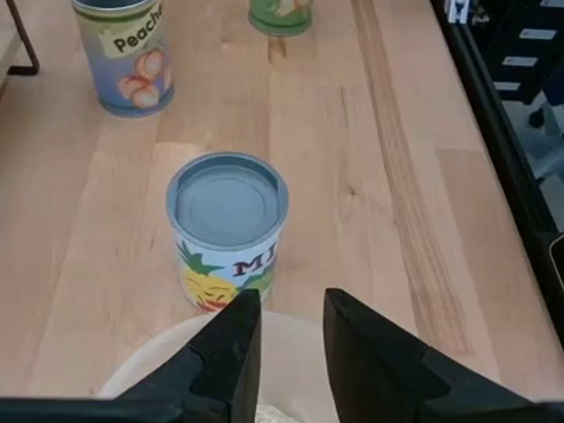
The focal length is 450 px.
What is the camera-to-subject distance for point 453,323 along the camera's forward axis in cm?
30.1

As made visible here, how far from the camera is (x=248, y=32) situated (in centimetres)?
46.5

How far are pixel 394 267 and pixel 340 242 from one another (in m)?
0.04

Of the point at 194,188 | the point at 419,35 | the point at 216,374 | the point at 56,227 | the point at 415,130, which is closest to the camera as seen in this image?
the point at 216,374

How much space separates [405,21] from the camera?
508 millimetres

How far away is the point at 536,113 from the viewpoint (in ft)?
4.72

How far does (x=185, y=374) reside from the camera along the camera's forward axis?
63 millimetres

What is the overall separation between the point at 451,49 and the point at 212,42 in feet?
0.83

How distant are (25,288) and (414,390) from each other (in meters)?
0.28

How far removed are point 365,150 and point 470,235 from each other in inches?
4.17

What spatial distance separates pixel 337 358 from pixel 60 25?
477 millimetres

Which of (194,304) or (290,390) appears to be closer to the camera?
(290,390)

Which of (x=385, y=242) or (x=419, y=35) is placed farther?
(x=419, y=35)

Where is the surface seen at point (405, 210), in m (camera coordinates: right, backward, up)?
(0.094, -0.352, 0.000)

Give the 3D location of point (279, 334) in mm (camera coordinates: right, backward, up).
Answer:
(-2, -240, -66)

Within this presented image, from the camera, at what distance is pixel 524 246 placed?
0.35 m

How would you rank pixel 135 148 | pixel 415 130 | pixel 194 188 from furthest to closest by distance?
pixel 415 130 → pixel 135 148 → pixel 194 188

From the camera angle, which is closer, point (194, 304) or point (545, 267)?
point (194, 304)

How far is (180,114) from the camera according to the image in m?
0.39

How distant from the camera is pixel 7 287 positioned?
0.908 ft

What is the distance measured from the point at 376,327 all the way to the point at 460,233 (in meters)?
0.29

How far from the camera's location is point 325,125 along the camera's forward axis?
0.40 m

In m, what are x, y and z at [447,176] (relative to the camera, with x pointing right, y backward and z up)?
(0.134, -0.378, 0.028)
